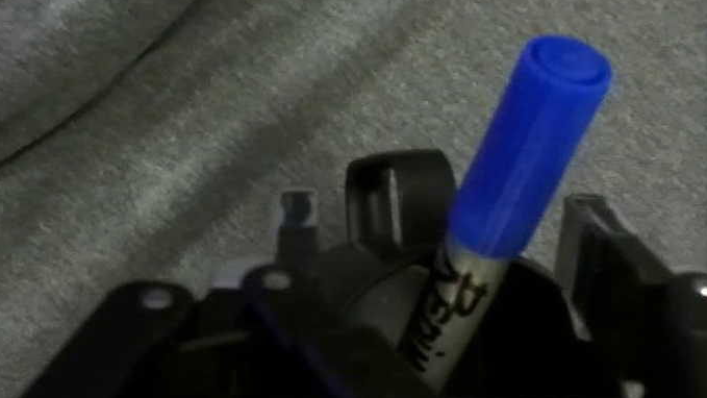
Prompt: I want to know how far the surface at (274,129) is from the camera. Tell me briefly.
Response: 11.1 inches or so.

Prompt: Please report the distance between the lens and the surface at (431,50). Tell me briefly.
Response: I'd say 11.7 inches.

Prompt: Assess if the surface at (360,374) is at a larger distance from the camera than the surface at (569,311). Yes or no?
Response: no

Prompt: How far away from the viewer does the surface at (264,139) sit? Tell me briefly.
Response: About 11.1 inches.

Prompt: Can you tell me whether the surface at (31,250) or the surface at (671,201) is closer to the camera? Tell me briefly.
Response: The surface at (31,250) is closer.

